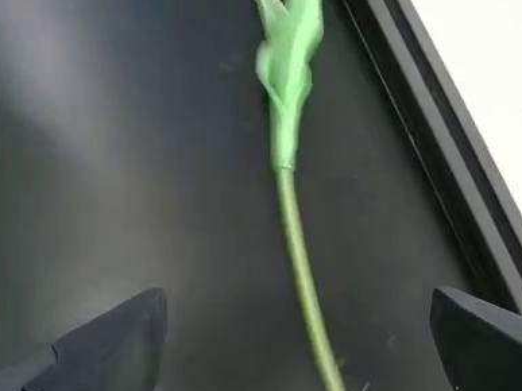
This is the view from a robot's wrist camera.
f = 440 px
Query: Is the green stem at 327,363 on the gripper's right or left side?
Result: right
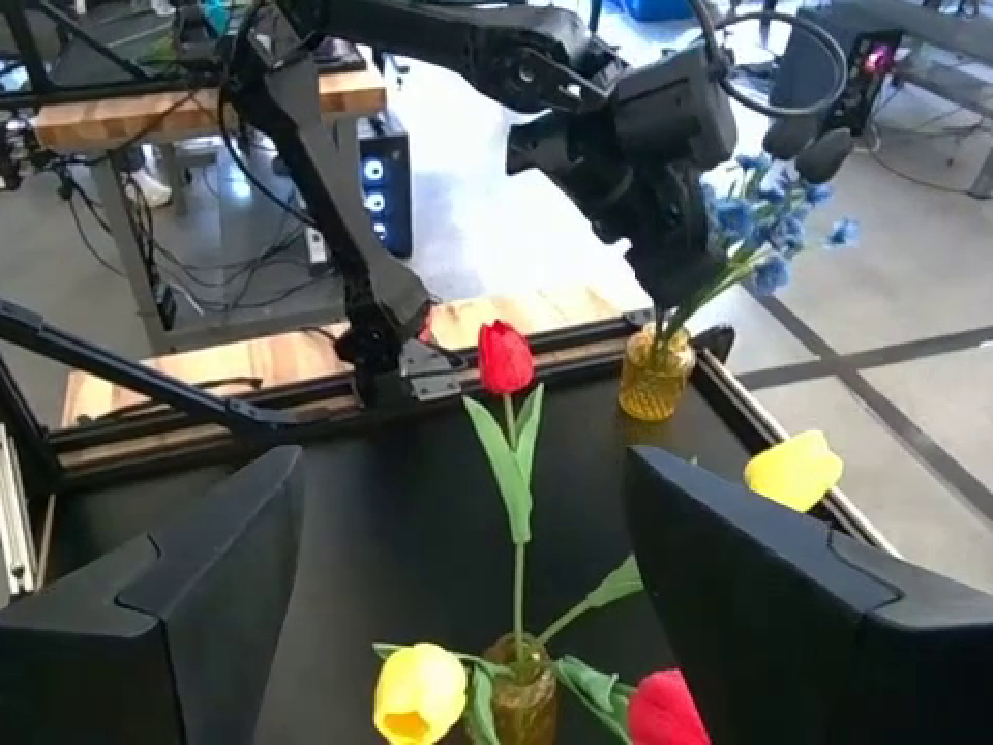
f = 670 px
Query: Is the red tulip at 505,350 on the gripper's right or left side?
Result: right
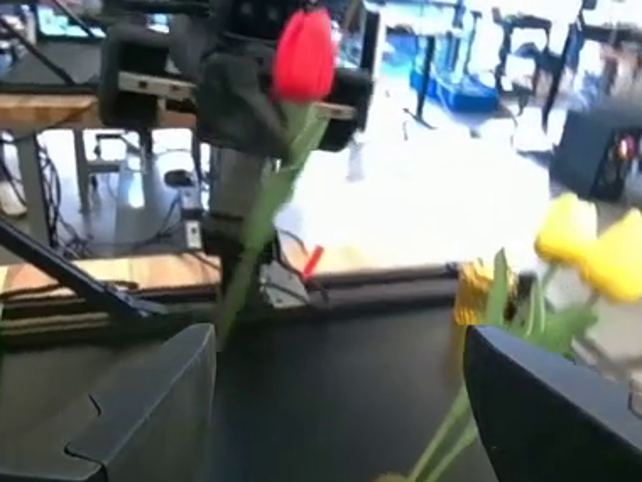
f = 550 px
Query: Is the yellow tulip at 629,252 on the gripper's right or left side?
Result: right
